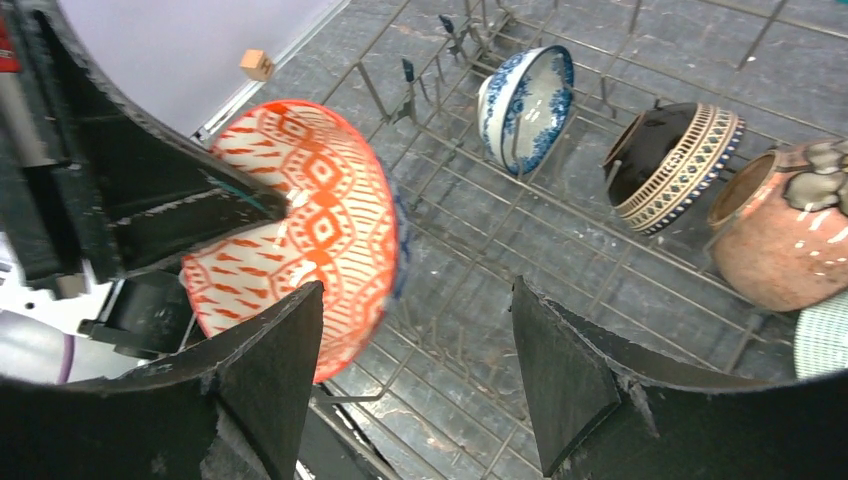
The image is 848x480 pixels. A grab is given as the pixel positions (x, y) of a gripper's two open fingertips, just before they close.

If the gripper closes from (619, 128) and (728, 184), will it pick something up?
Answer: Yes

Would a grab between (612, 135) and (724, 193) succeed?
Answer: Yes

